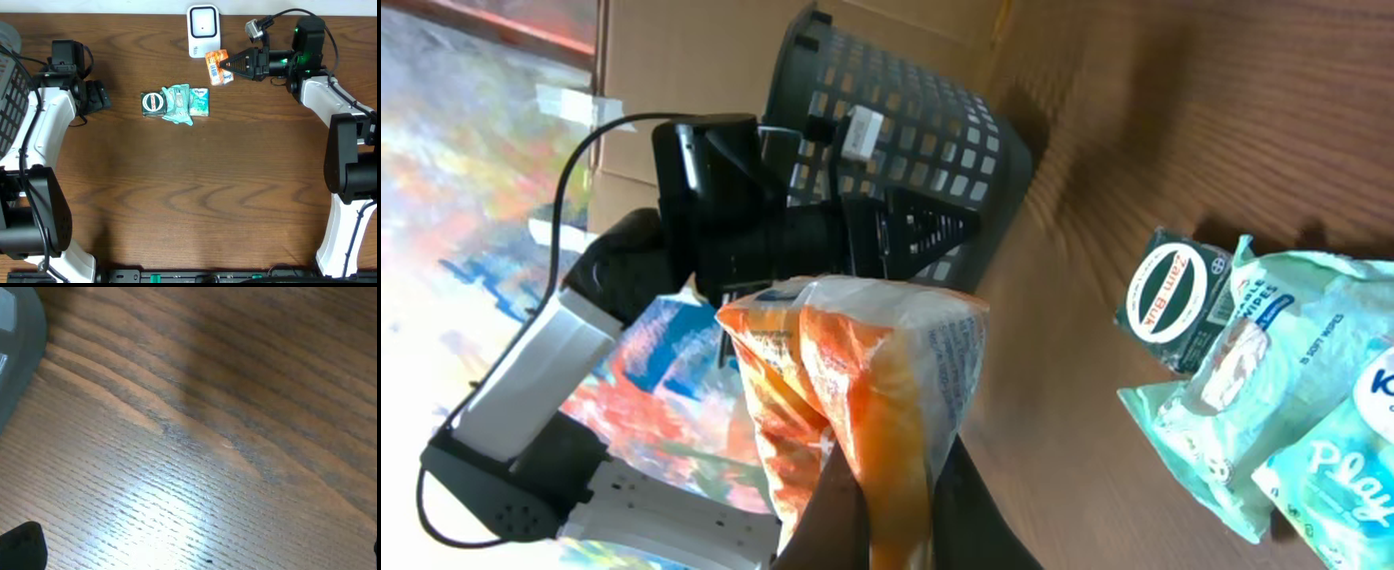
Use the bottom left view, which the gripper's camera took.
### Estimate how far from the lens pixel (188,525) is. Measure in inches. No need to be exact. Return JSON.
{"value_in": 8}

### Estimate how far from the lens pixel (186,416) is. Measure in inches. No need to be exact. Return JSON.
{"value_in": 8}

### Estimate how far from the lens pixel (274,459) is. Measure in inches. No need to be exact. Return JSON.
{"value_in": 7}

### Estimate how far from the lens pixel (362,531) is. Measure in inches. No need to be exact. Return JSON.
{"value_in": 7}

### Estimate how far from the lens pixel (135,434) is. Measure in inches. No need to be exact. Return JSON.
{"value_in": 8}

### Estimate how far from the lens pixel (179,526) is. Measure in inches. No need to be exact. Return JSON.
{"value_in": 8}

